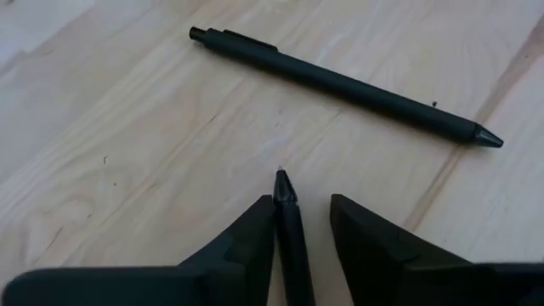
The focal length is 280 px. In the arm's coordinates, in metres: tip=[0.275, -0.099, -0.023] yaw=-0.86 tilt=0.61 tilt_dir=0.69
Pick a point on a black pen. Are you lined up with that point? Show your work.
Black pen: pixel (287, 229)
Where the gripper would land if lowered vertically: (299, 203)
Offset right in the image ≈ -0.005 m
Offset up in the image ≈ -0.010 m
Image right, in the arm's axes = (cos(yaw), sin(yaw)) = (cos(-0.86), sin(-0.86)) = (0.652, -0.758)
Image up, in the arm's axes = (-sin(yaw), cos(yaw)) = (0.758, 0.652)
Move = offset right × image right + offset up × image up = -0.005 × (0.652, -0.758) + (-0.010) × (0.758, 0.652) = (-0.011, -0.003) m
Target = tip + move = (0.275, -0.099) + (-0.011, -0.003) = (0.264, -0.102) m
Distance to move = √((-0.011)² + (-0.003)²) = 0.011 m
Lined up (within 0.02 m)? 0.011 < 0.02, so yes
